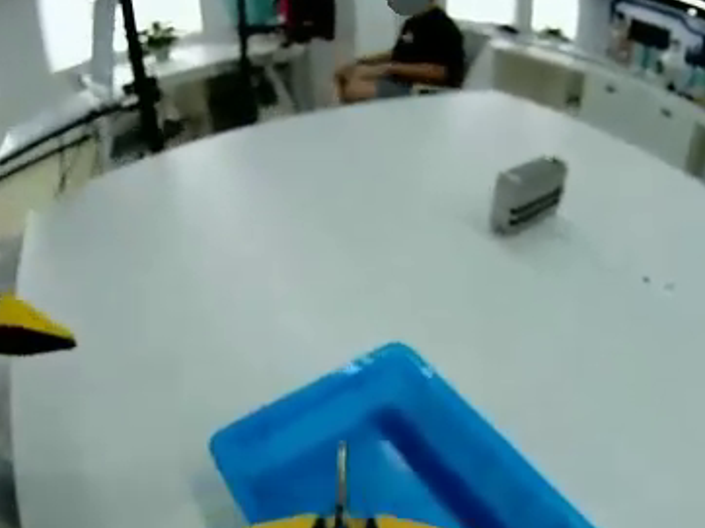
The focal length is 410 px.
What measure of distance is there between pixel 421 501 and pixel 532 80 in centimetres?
298.4

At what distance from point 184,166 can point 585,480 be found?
0.64 meters

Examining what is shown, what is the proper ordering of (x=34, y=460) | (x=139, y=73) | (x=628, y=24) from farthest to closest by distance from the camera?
(x=628, y=24) → (x=139, y=73) → (x=34, y=460)

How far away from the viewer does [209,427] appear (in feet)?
0.79

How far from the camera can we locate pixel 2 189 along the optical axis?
8.679 feet

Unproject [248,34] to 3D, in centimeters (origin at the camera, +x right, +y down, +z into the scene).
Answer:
(-43.4, -100.9, 155.8)

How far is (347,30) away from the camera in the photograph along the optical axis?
141.93 inches

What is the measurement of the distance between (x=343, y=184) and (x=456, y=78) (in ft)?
5.06

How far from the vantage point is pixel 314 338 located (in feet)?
1.01

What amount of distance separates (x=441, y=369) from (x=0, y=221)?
315.6 cm

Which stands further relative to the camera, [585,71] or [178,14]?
[178,14]

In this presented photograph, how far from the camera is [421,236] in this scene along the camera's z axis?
423 millimetres

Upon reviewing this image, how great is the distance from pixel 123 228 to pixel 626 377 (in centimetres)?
54.8

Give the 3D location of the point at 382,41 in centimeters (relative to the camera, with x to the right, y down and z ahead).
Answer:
(26.9, -194.8, 324.1)

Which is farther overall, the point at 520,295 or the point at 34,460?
the point at 520,295

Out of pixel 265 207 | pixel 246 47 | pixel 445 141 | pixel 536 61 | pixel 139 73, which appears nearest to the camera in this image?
pixel 265 207

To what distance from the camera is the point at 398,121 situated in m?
0.75

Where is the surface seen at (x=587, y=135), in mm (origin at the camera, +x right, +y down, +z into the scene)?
(524, -304, 797)

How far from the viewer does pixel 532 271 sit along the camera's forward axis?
37.8cm

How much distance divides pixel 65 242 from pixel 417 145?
0.54 m

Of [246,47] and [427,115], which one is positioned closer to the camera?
[427,115]

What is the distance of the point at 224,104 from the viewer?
2.45 meters

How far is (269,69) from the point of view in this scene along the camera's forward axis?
6.601ft
